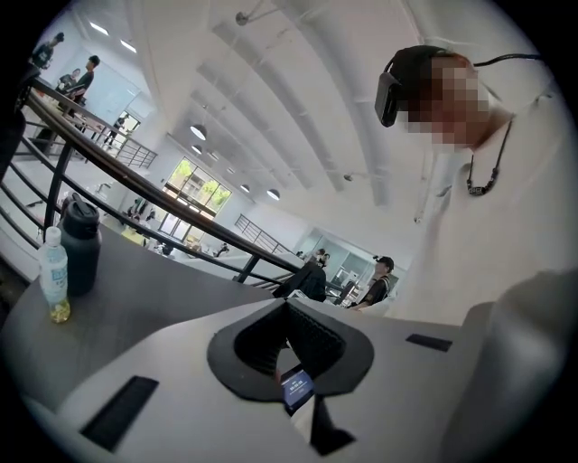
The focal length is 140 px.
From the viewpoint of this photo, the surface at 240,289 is 78.4 centimeters away.
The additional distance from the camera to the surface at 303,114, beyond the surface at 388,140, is 51.5 centimeters.
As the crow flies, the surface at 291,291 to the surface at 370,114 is 278.0 centimeters.
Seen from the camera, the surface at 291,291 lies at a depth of 109.3 centimeters.
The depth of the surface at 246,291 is 80.7 centimeters.
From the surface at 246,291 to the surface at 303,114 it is 323.7 centimeters.
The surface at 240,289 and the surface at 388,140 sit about 300.9 centimeters from each other.
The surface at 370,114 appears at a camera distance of 159.3 centimeters.
